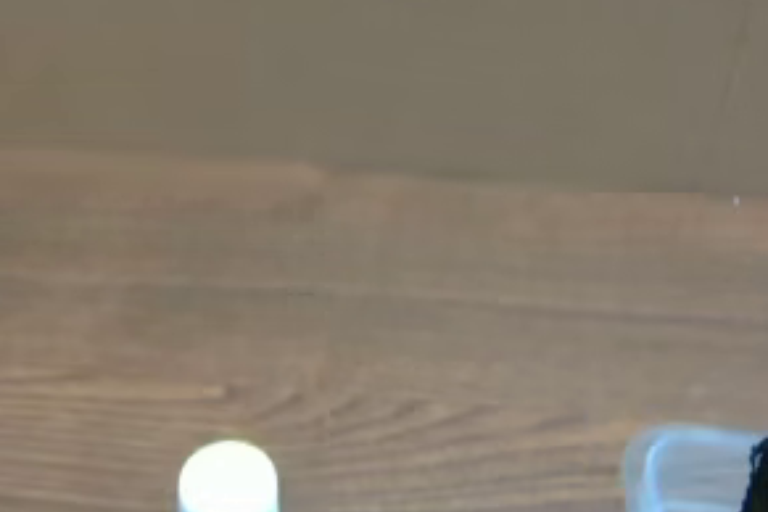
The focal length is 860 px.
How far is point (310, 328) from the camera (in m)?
0.49
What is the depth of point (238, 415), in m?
0.43
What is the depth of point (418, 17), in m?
0.61
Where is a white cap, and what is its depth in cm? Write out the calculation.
Pixel: (228, 481)
Edge pixels: (181, 508), (276, 502)
Span in pixels = sqrt((276 - 181)^2 + (508 - 502)^2) = 95 px
Actual span ≈ 2.8 cm
Depth = focal length * actual span / span in pixels = 860 * 2.8 / 95 = 25.3 cm
